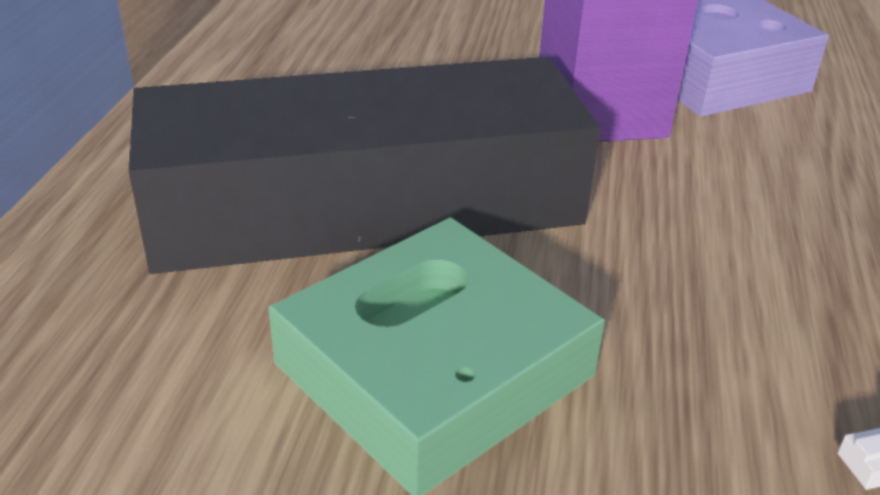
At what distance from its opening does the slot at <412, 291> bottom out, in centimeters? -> 1cm
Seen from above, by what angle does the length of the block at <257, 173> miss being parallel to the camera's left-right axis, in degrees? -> 13 degrees
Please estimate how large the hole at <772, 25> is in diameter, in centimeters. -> 1cm
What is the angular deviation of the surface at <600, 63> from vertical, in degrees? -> 0 degrees
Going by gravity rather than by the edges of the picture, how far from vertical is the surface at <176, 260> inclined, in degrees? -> 0 degrees
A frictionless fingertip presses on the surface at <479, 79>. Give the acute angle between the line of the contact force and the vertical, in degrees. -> 0 degrees
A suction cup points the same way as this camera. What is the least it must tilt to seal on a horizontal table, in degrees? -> 53 degrees
